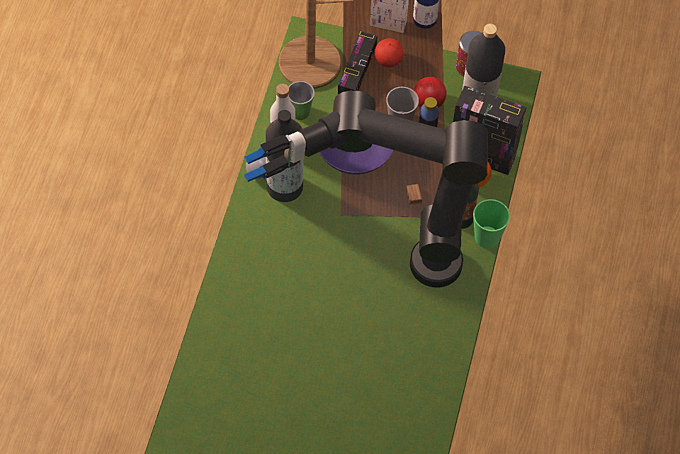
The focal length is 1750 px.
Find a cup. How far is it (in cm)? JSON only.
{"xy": [301, 98], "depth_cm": 435.0}
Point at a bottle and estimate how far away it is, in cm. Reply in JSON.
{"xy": [429, 112], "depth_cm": 425.1}
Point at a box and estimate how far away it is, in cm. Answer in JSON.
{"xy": [496, 122], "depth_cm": 411.2}
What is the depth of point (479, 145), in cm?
368.3
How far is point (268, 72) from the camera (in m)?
5.460
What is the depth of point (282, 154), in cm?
404.3
